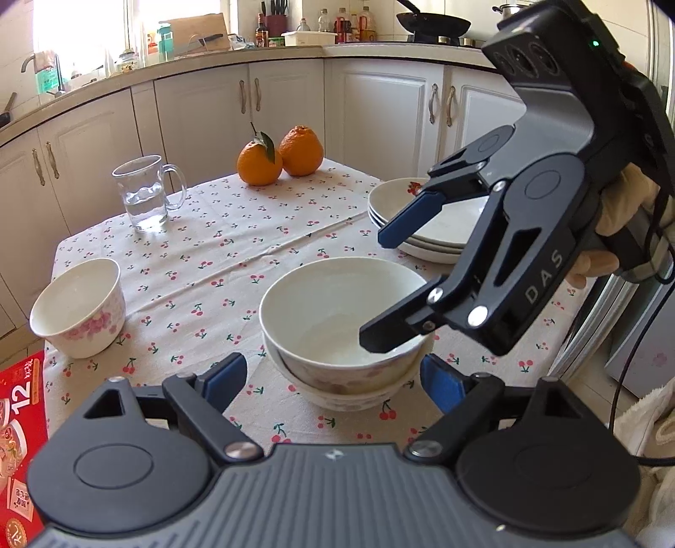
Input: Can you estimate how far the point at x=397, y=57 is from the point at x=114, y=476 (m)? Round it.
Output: Just about 1.23 m.
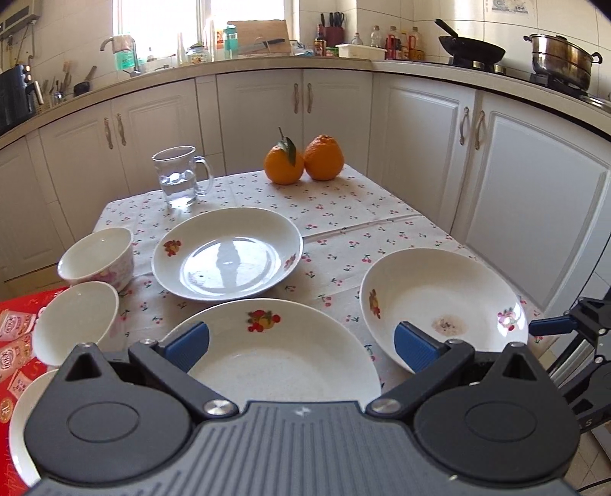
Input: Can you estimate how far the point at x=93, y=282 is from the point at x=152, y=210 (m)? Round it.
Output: Just about 0.27 m.
